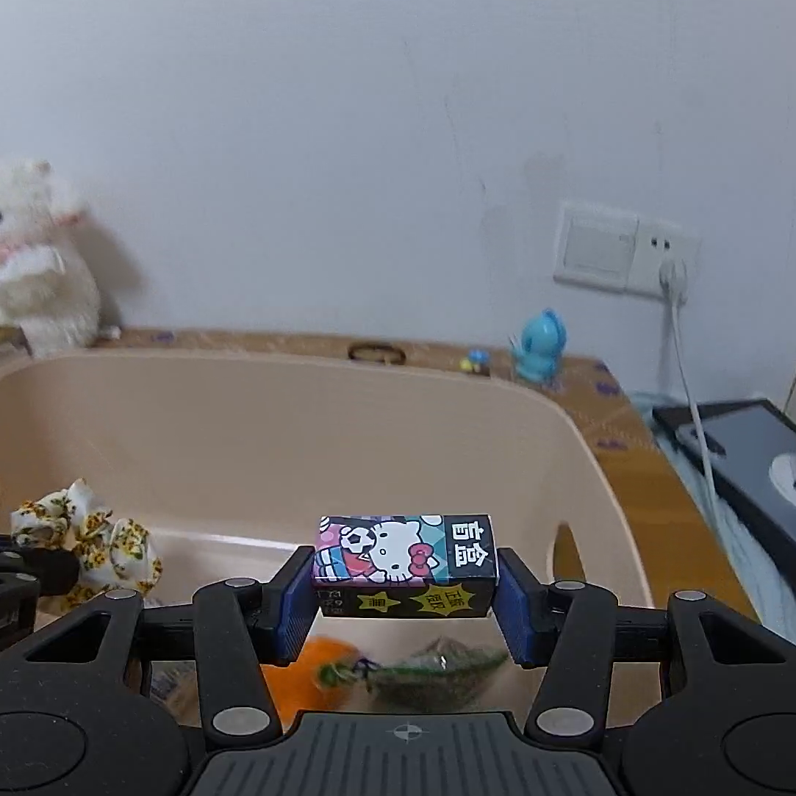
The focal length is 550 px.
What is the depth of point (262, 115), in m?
0.471
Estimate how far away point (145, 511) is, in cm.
30.1
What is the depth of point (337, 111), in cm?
47.3
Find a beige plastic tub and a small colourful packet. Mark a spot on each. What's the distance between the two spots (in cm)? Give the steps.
Beige plastic tub: at (228, 453), depth ≈ 28.3 cm
Small colourful packet: at (375, 567), depth ≈ 12.8 cm
Offset across the image ≈ 9.1 cm
Depth offset = 28.3 - 12.8 = 15.5 cm
Total distance = √(offset across the image² + depth offset²) = √(9.1² + 15.5²) = 18.0 cm
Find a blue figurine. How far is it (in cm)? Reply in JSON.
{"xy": [542, 341], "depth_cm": 51.9}
